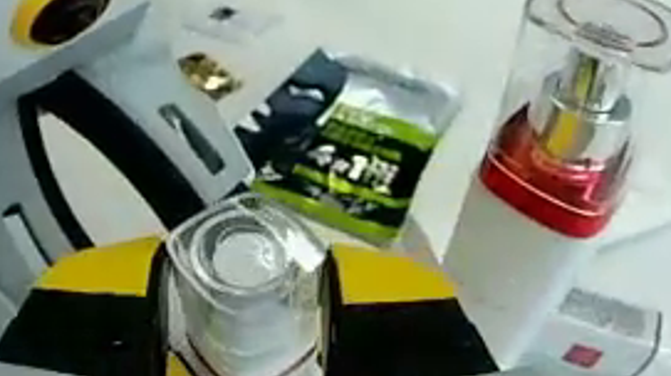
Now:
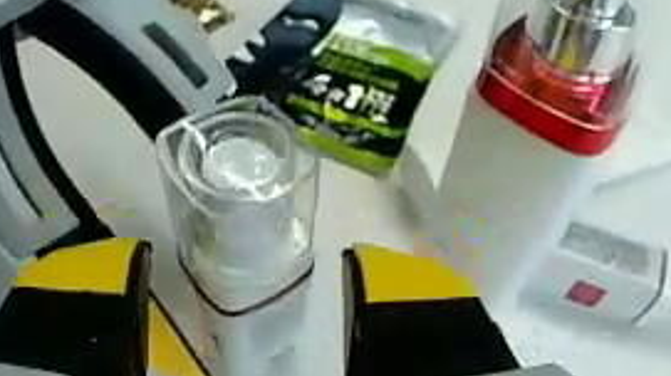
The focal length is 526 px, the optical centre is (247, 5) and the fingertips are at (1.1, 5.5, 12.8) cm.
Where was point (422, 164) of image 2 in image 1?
[424, 235]
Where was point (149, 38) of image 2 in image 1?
[166, 120]
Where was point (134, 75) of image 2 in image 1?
[150, 159]
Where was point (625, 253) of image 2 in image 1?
[621, 316]
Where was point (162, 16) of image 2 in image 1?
[180, 97]
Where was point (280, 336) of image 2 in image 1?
out of view
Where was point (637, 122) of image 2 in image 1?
[636, 189]
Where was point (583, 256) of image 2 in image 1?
[580, 320]
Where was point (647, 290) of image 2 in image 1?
[642, 350]
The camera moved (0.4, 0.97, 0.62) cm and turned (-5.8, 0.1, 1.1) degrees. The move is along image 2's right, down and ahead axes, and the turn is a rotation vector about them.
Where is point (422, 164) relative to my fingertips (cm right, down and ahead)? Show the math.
Same point in image 1: (424, 235)
Lens distortion: too large to triangulate
Depth by eye ~ 20.7 cm
Right of the camera ~ 7.4 cm
Down from the camera ~ 6.8 cm
Offset = (right, down, depth) - fingertips = (7.4, 6.8, 20.7) - (1.1, 5.5, 12.8) = (6.3, 1.3, 7.9) cm
Between the fingers? no
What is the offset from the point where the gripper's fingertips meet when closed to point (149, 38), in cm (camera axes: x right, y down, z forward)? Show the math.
Same point in image 1: (166, 120)
Lens distortion: too large to triangulate
Depth by eye ~ 16.6 cm
Right of the camera = (x - centre x) * depth / focal length = (149 - 247) * 16.6 / 526 = -3.1 cm
Down from the camera = (y - centre y) * depth / focal length = (38 - 5) * 16.6 / 526 = 1.0 cm
Offset = (right, down, depth) - fingertips = (-3.1, 1.0, 16.6) - (1.1, 5.5, 12.8) = (-4.2, -4.5, 3.8) cm
Between the fingers? no
